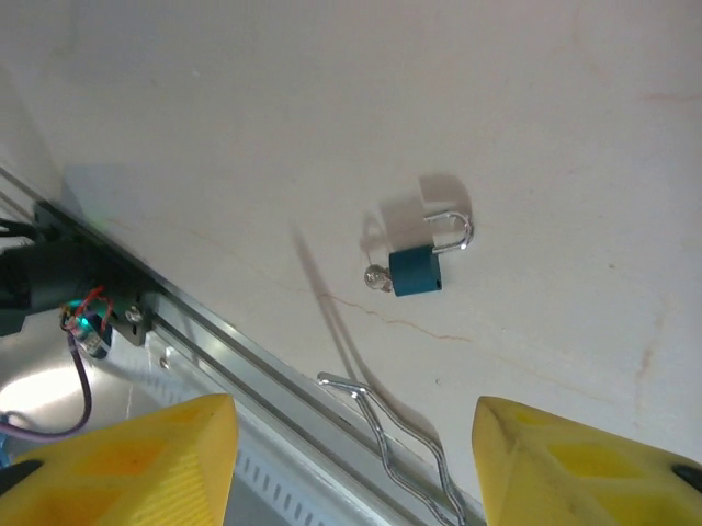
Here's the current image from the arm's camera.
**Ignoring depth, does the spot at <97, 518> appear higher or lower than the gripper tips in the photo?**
lower

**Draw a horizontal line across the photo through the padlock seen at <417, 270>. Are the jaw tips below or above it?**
below

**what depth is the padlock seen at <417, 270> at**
22.4 centimeters

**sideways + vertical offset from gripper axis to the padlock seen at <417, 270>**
right by 3.3 centimeters / down by 3.2 centimeters

